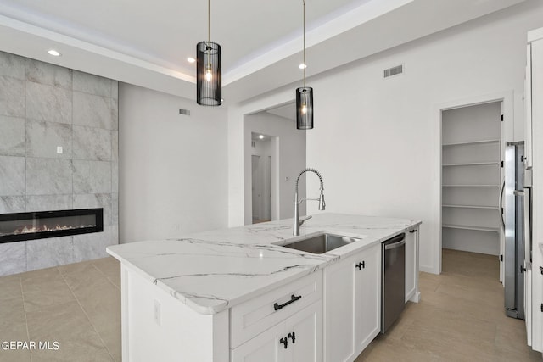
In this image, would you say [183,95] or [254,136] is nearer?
[183,95]

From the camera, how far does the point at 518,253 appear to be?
2.33 m

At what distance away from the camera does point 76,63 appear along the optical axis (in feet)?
12.8

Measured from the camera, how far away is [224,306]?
2.95 feet

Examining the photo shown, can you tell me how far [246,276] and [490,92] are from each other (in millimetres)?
3794

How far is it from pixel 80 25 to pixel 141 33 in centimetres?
71

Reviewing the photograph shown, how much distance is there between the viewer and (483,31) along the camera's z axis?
328 centimetres

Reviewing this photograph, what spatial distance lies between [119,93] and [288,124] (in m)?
4.46

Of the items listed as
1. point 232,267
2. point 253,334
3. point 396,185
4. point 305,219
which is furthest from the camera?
point 396,185

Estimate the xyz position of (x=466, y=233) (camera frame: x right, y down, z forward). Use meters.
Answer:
(3.53, 0.95, 4.80)

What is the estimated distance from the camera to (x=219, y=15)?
325 centimetres

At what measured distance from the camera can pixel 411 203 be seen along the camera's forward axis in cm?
385

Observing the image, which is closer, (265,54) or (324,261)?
(324,261)

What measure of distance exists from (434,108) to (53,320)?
4.98 meters

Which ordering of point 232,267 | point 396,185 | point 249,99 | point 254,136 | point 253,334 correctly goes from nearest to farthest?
point 253,334 → point 232,267 → point 396,185 → point 249,99 → point 254,136

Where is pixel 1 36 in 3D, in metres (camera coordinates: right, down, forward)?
(-3.27, -1.74, 3.21)

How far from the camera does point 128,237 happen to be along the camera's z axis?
5.07 m

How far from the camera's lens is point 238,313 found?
985mm

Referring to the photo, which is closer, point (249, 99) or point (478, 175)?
point (478, 175)

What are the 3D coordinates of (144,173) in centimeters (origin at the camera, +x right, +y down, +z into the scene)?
(-254, -15, 530)

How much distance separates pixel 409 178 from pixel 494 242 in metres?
2.18

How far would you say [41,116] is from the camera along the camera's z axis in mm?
3945

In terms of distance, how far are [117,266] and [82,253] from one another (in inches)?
32.7
